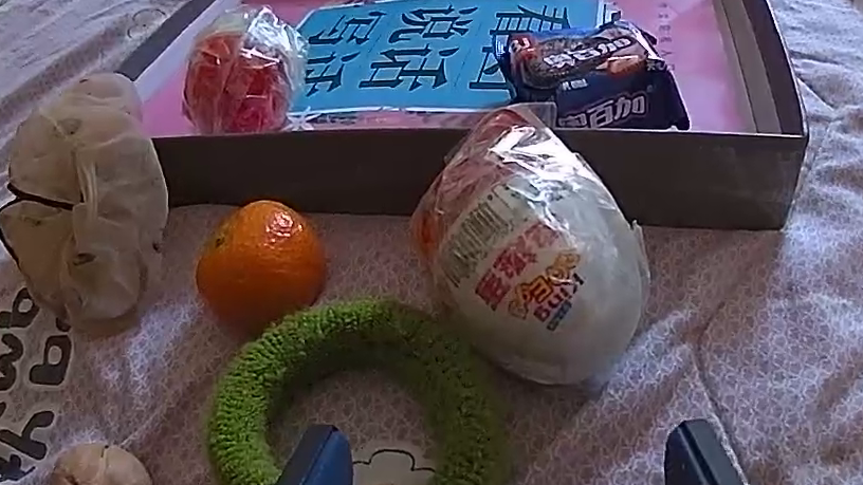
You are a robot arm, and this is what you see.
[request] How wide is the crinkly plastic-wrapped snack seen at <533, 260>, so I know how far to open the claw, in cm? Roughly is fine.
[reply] 6 cm
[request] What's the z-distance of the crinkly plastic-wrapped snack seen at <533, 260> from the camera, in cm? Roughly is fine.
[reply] 14 cm
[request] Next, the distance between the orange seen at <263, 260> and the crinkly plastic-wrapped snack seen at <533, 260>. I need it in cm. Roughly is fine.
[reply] 8 cm
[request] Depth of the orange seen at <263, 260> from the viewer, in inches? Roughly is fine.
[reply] 7 in
